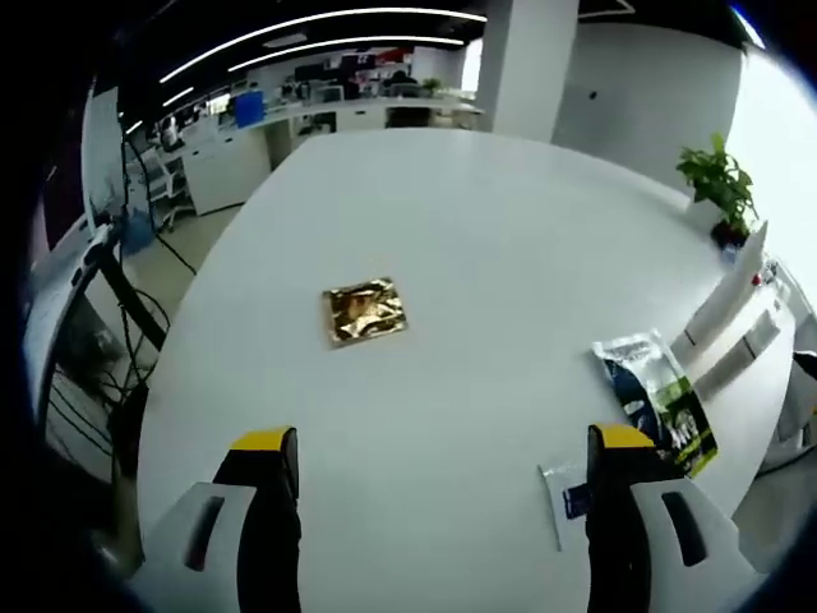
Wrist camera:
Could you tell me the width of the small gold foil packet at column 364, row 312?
The small gold foil packet at column 364, row 312: about 6.2 centimeters.
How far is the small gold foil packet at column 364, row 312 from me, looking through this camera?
21.7 centimeters from the camera.
